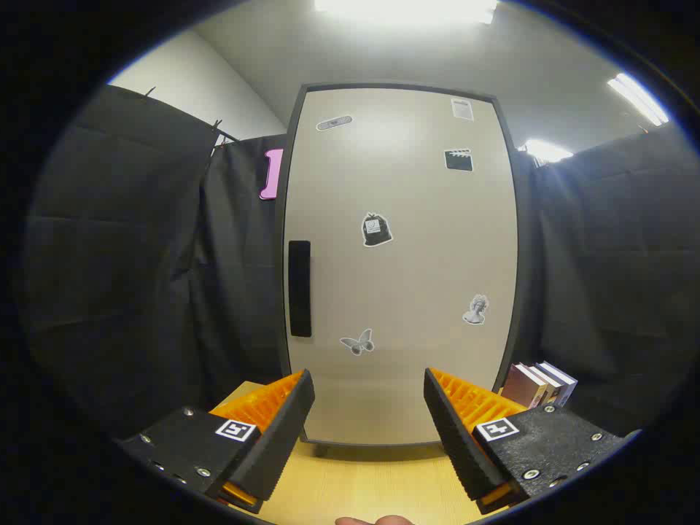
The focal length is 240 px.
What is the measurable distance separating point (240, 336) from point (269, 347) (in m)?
0.166

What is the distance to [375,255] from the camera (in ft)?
1.058

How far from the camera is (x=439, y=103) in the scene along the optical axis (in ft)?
0.993

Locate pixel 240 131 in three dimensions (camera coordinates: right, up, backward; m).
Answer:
(-0.843, 1.112, -1.382)

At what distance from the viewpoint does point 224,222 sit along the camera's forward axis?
44.83 inches

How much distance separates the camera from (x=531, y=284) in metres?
0.936

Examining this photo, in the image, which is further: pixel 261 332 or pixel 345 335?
pixel 261 332

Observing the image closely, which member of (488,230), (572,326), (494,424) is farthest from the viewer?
(572,326)

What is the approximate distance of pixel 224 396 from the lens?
97.7cm

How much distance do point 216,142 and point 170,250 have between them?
32.41 inches

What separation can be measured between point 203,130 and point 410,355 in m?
1.591

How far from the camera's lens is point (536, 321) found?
862mm

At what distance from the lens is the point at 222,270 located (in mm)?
1103

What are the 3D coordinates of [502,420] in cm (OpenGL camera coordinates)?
(5.7, -7.0, -5.8)

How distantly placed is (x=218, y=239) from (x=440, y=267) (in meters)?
1.160

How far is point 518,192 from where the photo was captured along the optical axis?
0.963 ft

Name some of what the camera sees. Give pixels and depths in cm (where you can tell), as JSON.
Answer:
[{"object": "wooden tabletop", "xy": [368, 481]}, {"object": "dark vertical handle", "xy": [298, 289], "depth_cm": 33.1}, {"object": "tall beige cabinet", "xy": [404, 263], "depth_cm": 31.9}]

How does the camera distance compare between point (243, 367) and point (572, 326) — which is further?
point (243, 367)
